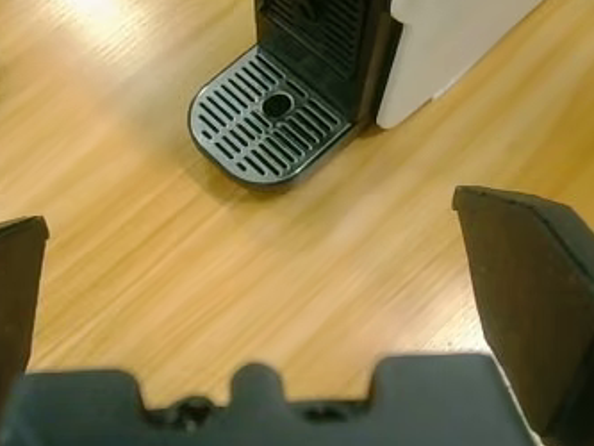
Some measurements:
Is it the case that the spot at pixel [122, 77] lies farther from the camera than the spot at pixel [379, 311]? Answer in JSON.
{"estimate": true}
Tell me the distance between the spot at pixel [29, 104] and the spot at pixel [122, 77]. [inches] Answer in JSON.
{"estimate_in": 2.6}
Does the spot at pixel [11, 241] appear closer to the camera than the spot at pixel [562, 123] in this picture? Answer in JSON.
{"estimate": true}
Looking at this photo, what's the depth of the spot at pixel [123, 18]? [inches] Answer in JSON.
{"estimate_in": 15.0}
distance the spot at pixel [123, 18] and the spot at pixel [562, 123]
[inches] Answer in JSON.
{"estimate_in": 12.0}
